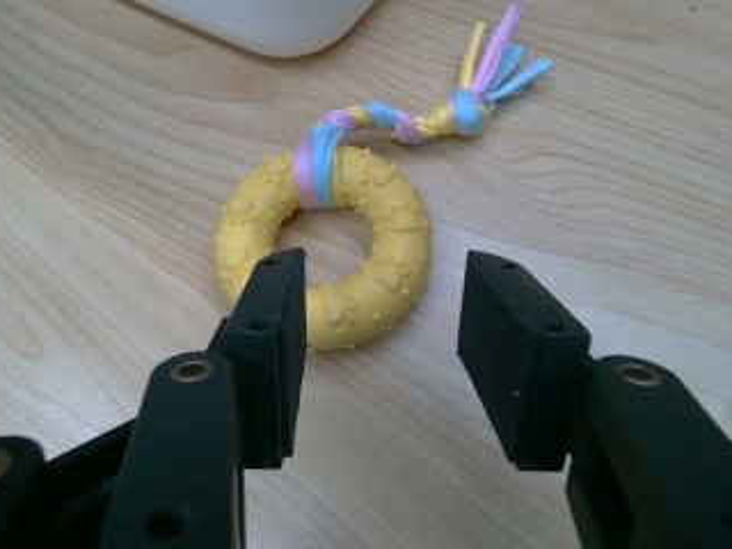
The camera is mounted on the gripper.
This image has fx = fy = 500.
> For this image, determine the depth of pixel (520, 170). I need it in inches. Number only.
7.0
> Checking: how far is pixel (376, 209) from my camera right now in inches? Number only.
6.1
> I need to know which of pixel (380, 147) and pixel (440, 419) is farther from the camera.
pixel (380, 147)
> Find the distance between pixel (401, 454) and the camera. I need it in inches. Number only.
5.7
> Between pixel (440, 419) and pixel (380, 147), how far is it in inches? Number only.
3.9
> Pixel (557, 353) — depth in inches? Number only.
2.9
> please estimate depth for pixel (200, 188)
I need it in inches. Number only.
7.2
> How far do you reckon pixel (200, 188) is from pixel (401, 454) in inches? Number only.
4.6
